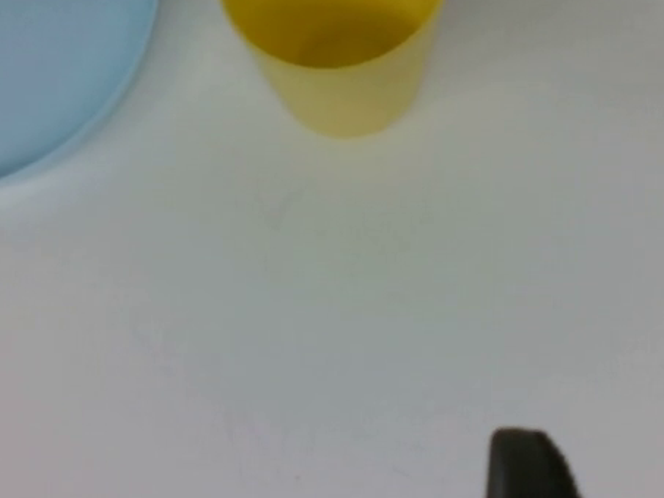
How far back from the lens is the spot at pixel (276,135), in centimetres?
38 centimetres.
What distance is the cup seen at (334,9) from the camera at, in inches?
15 inches.
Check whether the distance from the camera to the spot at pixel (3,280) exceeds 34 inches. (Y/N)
N.
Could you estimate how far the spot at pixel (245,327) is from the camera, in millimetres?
369 millimetres.
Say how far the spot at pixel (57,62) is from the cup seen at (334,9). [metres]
0.13 metres.
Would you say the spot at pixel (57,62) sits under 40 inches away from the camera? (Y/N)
Y.
